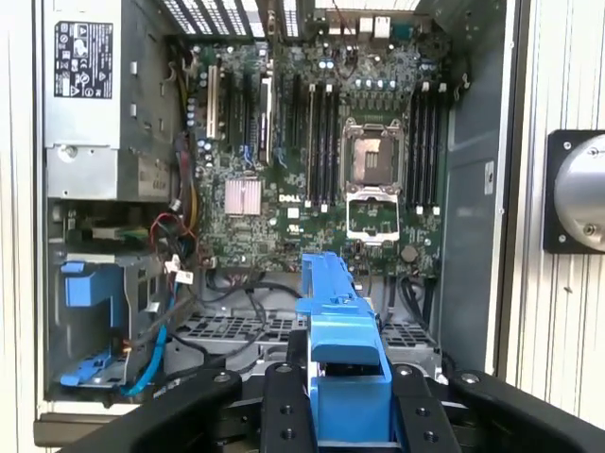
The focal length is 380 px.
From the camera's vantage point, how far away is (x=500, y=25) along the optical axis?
0.33 metres

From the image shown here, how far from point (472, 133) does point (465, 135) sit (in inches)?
0.75

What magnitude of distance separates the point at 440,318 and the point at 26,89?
0.50m

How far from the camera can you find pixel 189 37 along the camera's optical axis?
1.484 ft

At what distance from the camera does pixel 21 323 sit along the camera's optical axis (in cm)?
33.7

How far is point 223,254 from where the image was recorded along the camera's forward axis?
19.00 inches

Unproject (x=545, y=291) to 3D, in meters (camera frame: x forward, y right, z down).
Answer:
(0.501, 0.329, 0.080)

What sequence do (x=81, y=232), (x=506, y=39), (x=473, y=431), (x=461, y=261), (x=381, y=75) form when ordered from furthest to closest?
(x=381, y=75), (x=461, y=261), (x=81, y=232), (x=506, y=39), (x=473, y=431)

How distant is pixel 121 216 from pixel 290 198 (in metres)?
0.20

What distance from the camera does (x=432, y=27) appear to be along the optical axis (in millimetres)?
437

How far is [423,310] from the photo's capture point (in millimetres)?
497

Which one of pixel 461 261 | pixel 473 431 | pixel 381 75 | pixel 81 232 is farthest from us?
pixel 381 75

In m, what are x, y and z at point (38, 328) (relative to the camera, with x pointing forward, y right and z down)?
(0.334, -0.238, 0.088)

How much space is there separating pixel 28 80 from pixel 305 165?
288 millimetres

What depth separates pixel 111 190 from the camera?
329 mm

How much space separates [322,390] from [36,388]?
351mm

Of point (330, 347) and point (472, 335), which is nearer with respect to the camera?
point (330, 347)

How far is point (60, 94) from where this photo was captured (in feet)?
1.06

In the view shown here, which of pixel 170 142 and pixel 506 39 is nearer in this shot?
pixel 506 39

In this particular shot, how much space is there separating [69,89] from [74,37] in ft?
0.15

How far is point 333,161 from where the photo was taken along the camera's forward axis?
46.7cm

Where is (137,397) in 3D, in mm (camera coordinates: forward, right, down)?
(339, -150, 152)

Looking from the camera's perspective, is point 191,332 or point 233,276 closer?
point 191,332
